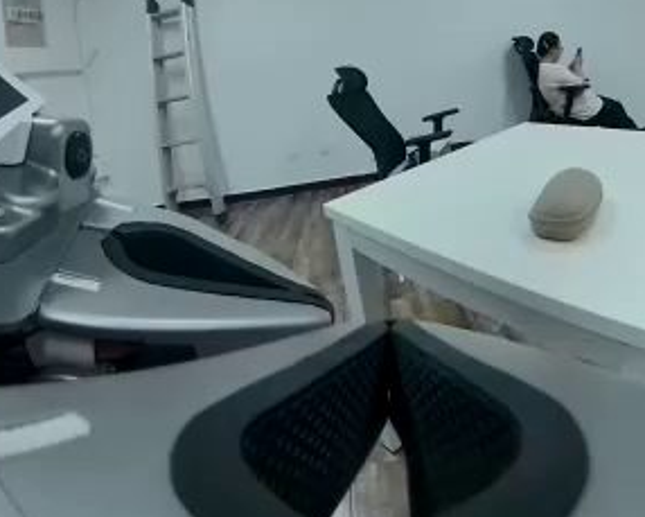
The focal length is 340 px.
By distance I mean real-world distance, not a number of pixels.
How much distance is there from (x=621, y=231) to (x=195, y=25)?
3.057 m

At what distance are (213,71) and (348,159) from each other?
135.7 cm

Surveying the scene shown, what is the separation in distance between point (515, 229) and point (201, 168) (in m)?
2.787

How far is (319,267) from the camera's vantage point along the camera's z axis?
6.225 ft

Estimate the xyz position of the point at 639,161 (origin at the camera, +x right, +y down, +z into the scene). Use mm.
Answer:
(626, -155, 484)

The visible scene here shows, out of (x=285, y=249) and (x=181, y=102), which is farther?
(x=181, y=102)

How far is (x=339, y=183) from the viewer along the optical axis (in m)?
2.917

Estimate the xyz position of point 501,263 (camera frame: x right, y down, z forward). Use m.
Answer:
(0.203, 0.013, 0.366)

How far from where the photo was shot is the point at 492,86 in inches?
93.61

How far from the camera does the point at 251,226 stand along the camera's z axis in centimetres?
252.5

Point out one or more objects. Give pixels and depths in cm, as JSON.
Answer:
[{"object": "case", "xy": [564, 202], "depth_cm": 35.3}]

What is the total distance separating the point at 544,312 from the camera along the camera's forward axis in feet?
1.043

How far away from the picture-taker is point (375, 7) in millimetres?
2170

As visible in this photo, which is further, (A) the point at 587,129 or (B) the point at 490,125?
(B) the point at 490,125

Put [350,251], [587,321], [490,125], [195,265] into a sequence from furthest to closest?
1. [490,125]
2. [350,251]
3. [587,321]
4. [195,265]

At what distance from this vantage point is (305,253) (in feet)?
6.741

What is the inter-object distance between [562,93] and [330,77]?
185.7 cm

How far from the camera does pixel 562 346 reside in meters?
0.318
